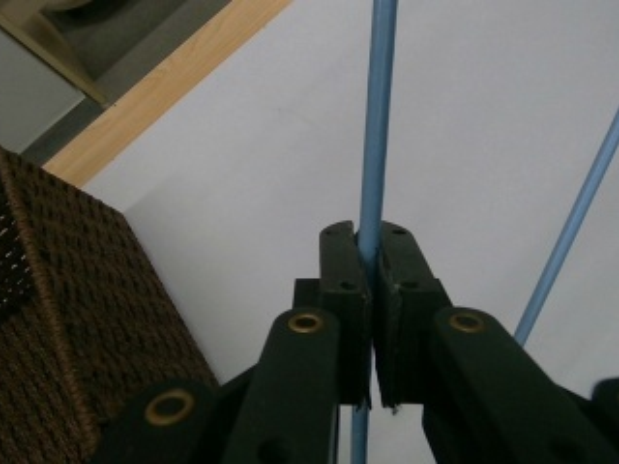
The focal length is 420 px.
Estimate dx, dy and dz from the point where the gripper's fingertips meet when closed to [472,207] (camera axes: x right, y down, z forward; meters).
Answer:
(0.099, -0.024, 0.169)

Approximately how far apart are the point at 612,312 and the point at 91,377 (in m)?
0.279

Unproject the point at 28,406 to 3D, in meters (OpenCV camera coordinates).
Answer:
(-0.227, 0.141, 0.341)

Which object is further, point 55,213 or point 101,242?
point 101,242

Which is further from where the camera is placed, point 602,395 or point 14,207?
point 14,207

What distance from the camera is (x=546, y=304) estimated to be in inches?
9.73

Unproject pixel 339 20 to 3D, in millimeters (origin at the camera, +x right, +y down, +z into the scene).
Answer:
(28, -194, 382)

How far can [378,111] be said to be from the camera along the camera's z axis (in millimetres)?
84

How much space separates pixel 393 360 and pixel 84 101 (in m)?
1.539

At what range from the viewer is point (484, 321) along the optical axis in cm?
7.1

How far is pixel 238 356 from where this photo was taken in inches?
11.90

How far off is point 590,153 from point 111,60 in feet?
5.228

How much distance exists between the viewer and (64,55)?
1.394 m

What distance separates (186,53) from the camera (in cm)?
46.6

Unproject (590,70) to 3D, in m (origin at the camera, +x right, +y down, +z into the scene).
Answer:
(0.197, -0.113, 0.287)

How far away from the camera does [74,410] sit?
12.78 inches

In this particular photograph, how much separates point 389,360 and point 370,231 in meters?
0.028

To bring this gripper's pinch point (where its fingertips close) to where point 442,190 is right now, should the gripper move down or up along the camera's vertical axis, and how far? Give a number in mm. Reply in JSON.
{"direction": "up", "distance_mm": 37}

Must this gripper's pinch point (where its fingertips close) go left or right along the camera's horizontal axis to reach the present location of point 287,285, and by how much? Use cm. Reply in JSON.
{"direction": "left", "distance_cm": 2.8}

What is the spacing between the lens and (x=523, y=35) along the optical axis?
31.4 centimetres

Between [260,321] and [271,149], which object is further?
[271,149]

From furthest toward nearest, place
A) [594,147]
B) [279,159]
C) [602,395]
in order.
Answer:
[279,159] → [594,147] → [602,395]

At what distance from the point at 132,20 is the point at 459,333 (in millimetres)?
1773

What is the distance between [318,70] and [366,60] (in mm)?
44

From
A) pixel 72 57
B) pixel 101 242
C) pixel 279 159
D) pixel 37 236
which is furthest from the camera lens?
pixel 72 57

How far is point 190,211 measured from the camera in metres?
0.362

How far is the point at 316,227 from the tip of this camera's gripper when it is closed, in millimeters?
205
